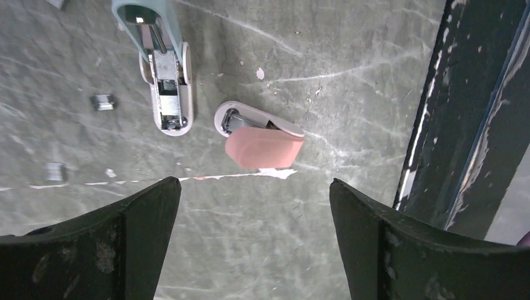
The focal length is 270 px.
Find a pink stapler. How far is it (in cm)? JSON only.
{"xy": [260, 138], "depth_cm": 16.5}
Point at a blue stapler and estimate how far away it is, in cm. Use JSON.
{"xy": [165, 75], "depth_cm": 17.0}
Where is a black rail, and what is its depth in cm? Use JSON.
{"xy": [469, 113], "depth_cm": 23.3}
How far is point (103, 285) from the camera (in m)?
0.080
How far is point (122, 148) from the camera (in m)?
0.207
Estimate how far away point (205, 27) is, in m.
0.179
